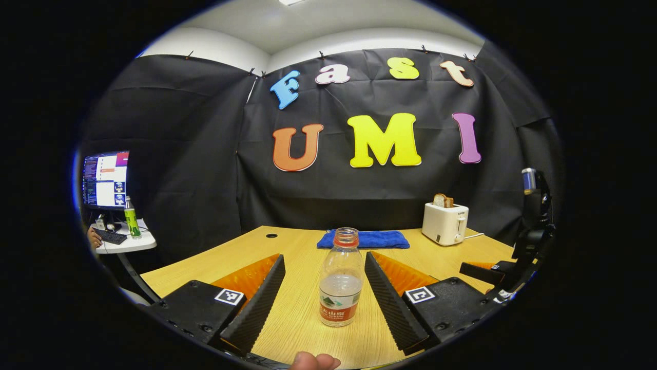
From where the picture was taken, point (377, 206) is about 27.1 in away.
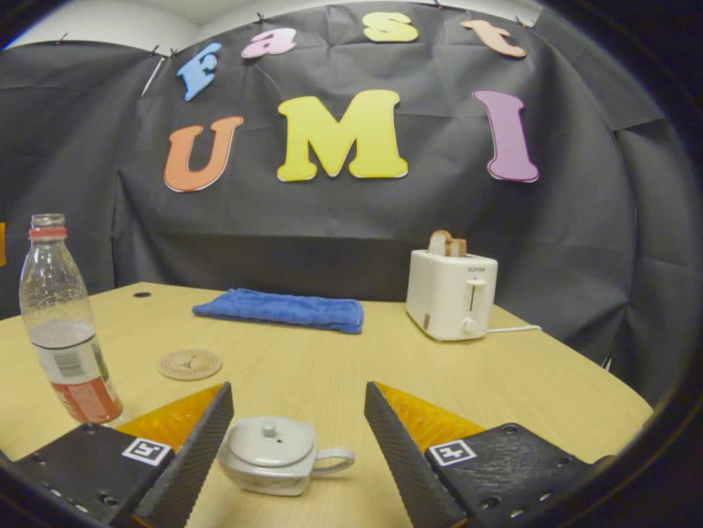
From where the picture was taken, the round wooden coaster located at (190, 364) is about 11.5 in away.
